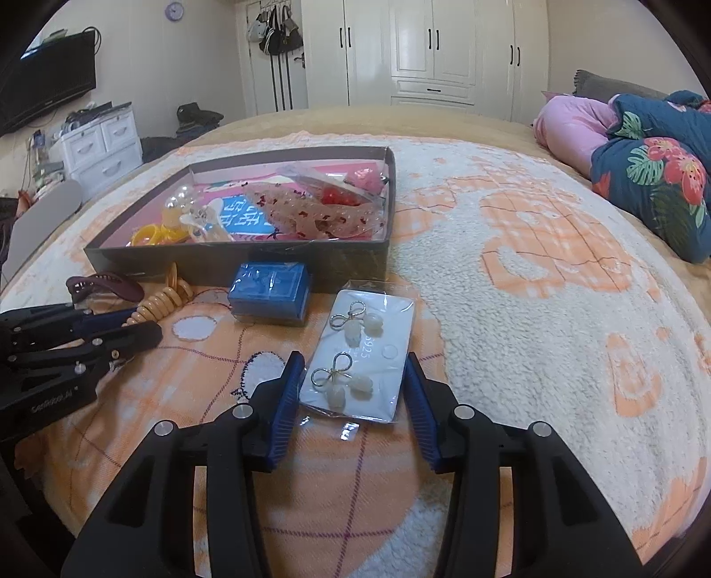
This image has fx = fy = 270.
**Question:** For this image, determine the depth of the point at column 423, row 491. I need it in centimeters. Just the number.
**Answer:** 7.9

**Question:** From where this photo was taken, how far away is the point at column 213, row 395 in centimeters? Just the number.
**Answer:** 11.4

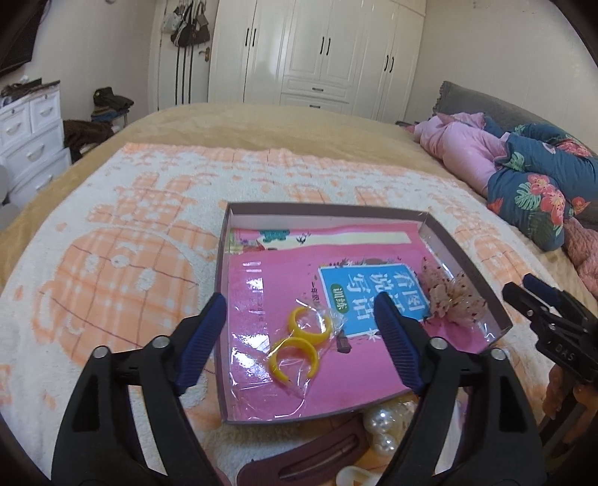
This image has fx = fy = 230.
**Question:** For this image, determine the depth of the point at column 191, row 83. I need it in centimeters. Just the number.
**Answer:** 221.0

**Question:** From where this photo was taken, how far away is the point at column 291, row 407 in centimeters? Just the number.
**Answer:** 13.3

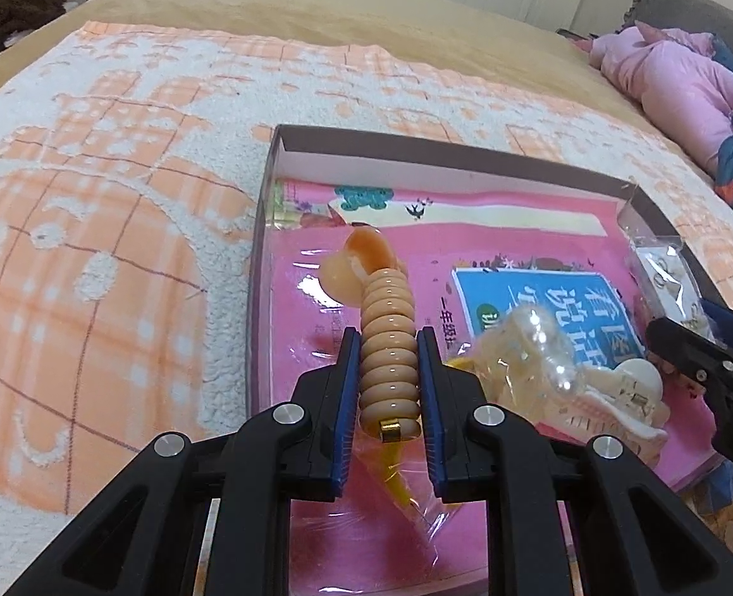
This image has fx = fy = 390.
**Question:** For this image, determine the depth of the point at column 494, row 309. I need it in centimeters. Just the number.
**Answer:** 19.4

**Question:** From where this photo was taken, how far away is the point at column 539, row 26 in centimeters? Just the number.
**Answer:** 205.7

